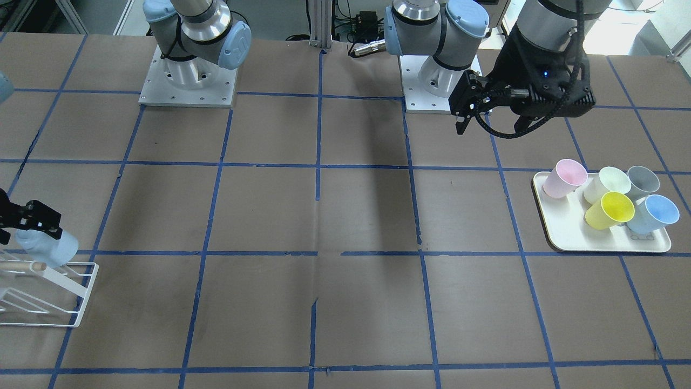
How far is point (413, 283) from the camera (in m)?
0.83
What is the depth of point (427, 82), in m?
1.09
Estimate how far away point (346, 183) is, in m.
0.95
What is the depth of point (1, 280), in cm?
78.8
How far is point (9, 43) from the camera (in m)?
1.15
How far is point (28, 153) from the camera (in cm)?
94.7
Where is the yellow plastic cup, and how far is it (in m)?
(614, 207), 0.891 m
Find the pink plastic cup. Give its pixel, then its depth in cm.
(567, 174), 94.0 cm
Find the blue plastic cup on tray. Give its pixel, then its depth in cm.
(651, 216), 86.1 cm
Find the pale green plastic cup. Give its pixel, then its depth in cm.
(612, 179), 92.3 cm
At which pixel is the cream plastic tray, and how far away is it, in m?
(566, 227), 0.910 m
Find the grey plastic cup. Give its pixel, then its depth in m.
(644, 182), 0.925 m
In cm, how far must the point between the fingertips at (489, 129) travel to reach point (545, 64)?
16.1
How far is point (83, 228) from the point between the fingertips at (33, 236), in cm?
17.0
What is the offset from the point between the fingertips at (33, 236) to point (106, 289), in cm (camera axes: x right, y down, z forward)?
6.6, 12.3, 10.5
